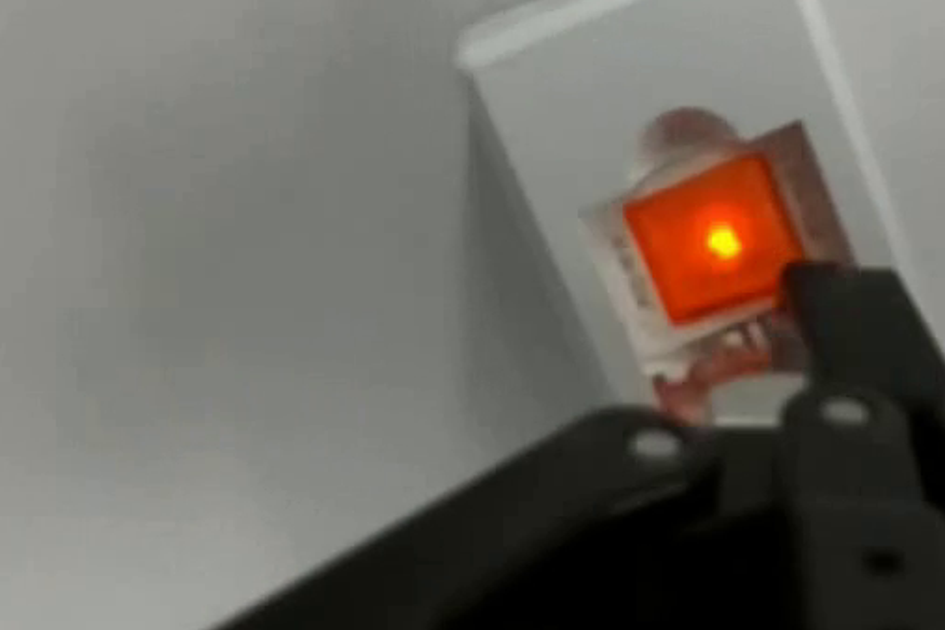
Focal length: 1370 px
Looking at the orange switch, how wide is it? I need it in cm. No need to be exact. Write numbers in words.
Two centimetres
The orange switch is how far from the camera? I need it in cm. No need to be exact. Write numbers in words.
Nineteen centimetres
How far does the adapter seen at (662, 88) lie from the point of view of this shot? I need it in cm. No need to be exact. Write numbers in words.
Nineteen centimetres
